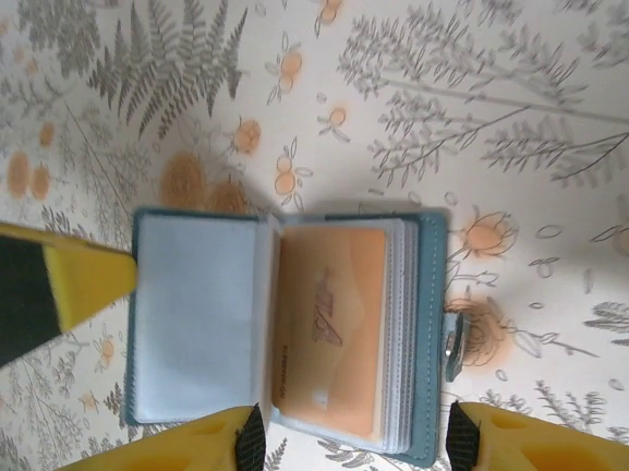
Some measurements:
(1) On a slide of this picture viewed from its reverse side, which way from the metal snap clasp @ x=455, y=347 is the orange card @ x=327, y=327, right or left?
Solution: Right.
(2) If someone looked at this image through the back of the sheet, on which side of the metal snap clasp @ x=455, y=347 would they see the orange card @ x=327, y=327, left or right?
Solution: Right.
